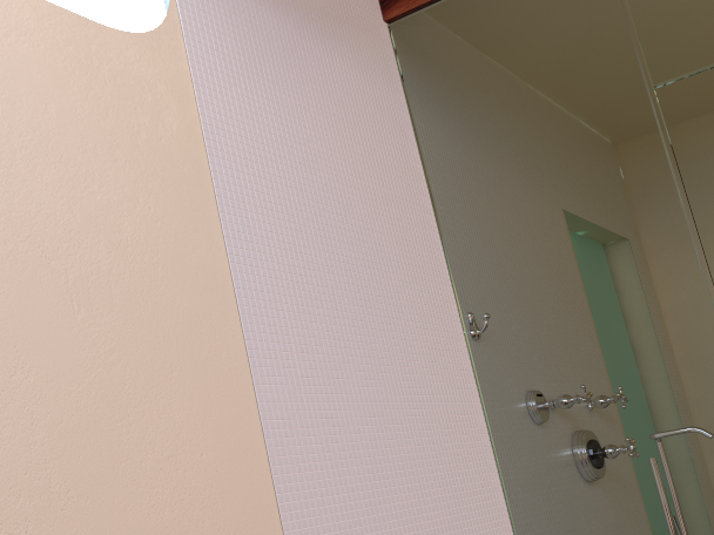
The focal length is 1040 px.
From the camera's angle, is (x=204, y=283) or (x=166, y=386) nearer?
(x=166, y=386)

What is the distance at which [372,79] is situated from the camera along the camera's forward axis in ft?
9.85

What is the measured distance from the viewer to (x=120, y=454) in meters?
1.62

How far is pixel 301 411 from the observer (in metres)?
2.11

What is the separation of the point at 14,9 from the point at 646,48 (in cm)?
170

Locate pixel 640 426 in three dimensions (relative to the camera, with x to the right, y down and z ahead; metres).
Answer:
(0.72, 0.41, 2.68)

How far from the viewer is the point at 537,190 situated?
114 inches

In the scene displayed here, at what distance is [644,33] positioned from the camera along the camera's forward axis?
2.83 meters

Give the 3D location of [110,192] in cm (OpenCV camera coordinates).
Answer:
(-43, -13, 182)

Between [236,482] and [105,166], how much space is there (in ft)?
2.02

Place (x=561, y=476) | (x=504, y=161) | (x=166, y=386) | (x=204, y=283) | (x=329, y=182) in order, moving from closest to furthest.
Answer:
(x=166, y=386) → (x=204, y=283) → (x=329, y=182) → (x=561, y=476) → (x=504, y=161)

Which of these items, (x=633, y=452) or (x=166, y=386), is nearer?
(x=166, y=386)

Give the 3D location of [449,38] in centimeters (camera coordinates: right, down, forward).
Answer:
(27, -67, 312)

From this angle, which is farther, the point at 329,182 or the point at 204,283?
the point at 329,182

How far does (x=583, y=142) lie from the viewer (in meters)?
2.86

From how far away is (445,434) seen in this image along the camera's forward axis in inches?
104

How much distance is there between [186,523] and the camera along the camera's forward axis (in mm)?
1708

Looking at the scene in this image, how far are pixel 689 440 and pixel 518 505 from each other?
49cm

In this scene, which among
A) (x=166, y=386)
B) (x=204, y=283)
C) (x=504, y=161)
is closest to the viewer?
(x=166, y=386)

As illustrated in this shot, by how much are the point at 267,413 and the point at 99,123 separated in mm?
629

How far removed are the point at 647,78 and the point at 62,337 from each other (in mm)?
3529

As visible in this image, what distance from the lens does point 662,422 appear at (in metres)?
2.66

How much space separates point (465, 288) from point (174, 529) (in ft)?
4.84
